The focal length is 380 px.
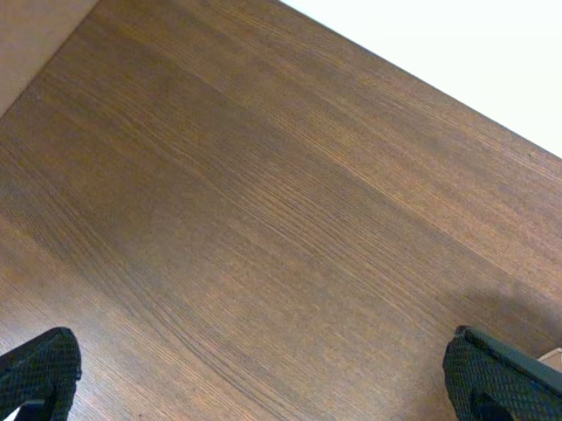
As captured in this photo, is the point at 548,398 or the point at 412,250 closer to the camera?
the point at 548,398

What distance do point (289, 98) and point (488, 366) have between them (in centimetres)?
42.9

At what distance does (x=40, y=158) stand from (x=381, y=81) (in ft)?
1.428

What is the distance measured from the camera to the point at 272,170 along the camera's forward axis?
452 mm

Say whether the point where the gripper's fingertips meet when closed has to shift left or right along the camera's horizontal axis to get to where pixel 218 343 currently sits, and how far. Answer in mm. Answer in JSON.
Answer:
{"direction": "left", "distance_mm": 65}

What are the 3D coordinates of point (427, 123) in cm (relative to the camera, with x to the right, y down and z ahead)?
(17.5, -10.4, 45.8)

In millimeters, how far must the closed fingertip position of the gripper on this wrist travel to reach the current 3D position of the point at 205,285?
345

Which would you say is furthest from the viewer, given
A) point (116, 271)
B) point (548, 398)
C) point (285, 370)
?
point (116, 271)

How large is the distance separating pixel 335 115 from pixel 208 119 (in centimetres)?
15.5

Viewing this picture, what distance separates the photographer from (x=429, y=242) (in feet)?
1.408

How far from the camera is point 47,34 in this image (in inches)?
18.67

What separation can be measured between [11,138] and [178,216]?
24.7cm

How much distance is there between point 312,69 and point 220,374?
0.376 meters

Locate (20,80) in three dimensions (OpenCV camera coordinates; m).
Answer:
(-0.336, -0.168, 0.476)

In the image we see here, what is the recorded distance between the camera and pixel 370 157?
45.2cm

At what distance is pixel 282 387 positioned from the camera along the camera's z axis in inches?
15.83

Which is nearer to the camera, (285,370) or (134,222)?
(285,370)

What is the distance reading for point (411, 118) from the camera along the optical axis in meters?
0.460

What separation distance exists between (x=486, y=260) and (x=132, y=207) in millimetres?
408

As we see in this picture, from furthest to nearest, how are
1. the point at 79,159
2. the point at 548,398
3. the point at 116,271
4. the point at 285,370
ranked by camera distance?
the point at 79,159
the point at 116,271
the point at 285,370
the point at 548,398

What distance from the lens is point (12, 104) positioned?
0.482 m

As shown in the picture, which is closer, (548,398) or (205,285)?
(548,398)

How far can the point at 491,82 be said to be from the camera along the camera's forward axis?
420 mm

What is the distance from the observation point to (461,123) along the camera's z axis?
1.498 feet

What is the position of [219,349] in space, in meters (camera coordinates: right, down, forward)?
(-0.067, 0.152, 0.412)

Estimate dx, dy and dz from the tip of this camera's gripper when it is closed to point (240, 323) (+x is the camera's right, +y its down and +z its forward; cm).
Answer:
(-4.1, 9.0, 32.2)

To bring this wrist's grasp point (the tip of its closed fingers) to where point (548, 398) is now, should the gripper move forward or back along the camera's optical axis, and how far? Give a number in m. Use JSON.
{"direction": "back", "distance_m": 0.032}
